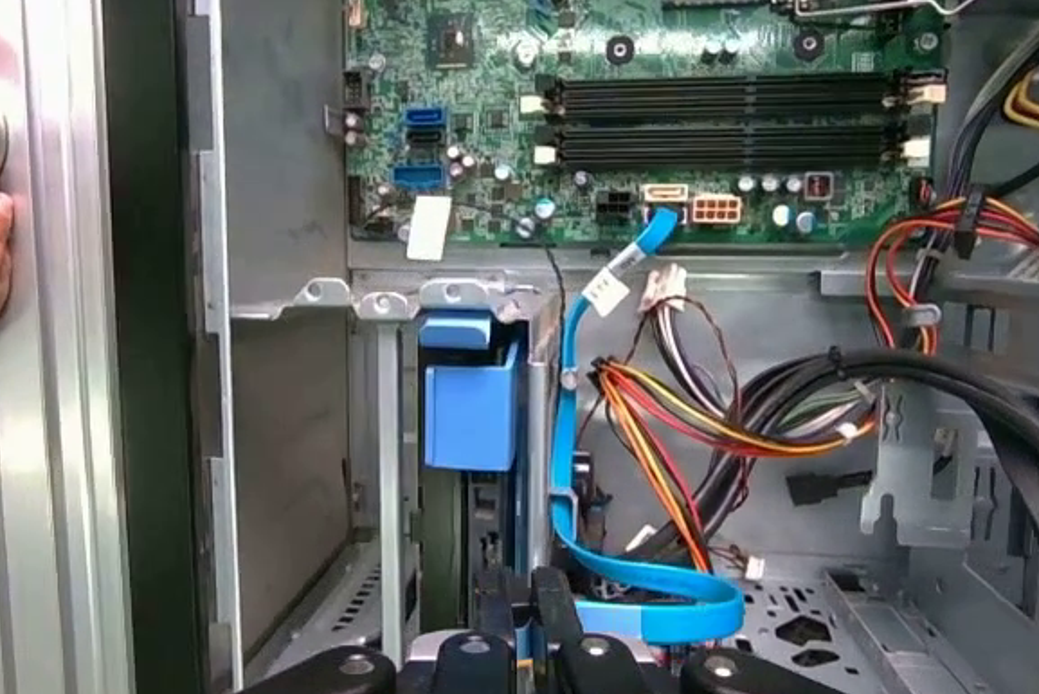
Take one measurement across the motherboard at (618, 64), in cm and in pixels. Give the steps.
Real size: about 24.4 cm
Opposite edges: (346, 64), (942, 64)
Apparent size = 942 - 346 = 596 px
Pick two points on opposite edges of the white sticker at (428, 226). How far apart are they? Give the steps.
Real size: about 2.4 cm
Opposite edges: (423, 260), (434, 198)
Apparent size = sqrt((434 - 423)^2 + (260 - 198)^2) = 63 px
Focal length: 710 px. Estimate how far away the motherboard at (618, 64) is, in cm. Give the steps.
Depth = focal length * real size / apparent size = 710 * 24.4 / 596 = 29.1 cm
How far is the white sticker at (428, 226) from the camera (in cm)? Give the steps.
Depth = focal length * real size / apparent size = 710 * 2.4 / 63 = 27.0 cm
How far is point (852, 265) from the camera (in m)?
0.296
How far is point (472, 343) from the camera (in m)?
0.171
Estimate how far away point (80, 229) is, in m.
0.368
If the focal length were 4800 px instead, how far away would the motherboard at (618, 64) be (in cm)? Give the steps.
Depth = focal length * real size / apparent size = 4800 * 24.4 / 596 = 196.5 cm
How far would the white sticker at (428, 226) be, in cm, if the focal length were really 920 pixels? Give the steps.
Depth = focal length * real size / apparent size = 920 * 2.4 / 63 = 35.0 cm
